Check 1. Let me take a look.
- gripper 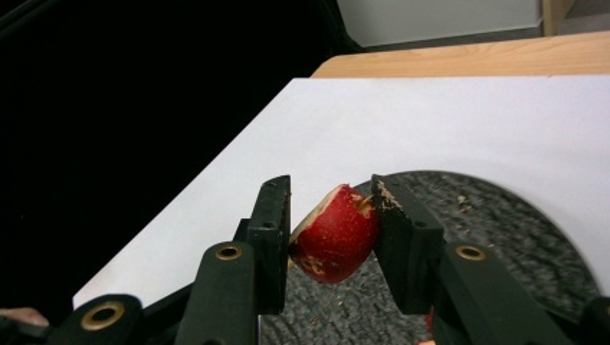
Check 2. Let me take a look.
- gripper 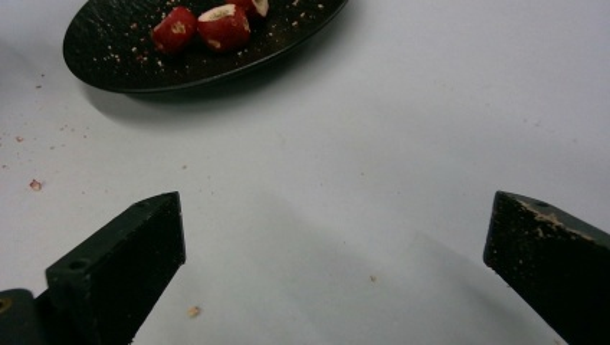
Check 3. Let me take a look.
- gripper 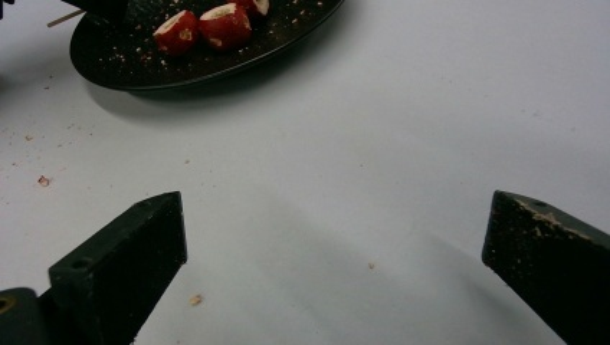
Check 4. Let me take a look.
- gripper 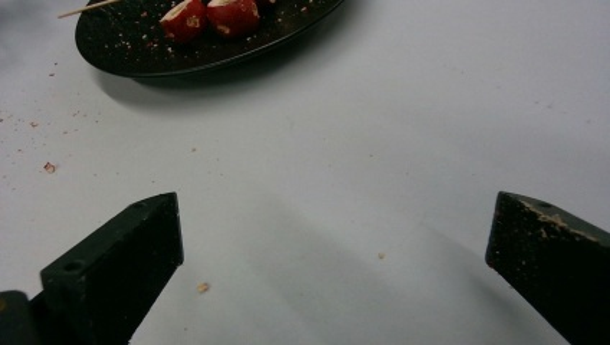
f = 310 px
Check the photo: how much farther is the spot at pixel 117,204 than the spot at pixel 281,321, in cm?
roughly 4.2 cm
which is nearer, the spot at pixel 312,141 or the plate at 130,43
the spot at pixel 312,141
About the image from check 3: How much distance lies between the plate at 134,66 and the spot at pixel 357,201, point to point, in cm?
roughly 16.7 cm
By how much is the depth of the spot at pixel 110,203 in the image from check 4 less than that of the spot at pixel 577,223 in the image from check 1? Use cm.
4.3 cm
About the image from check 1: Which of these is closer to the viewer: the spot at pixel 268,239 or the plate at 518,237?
the spot at pixel 268,239
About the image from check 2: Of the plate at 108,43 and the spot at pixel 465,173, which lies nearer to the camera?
the spot at pixel 465,173
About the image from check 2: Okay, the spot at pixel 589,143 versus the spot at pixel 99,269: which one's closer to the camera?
the spot at pixel 99,269
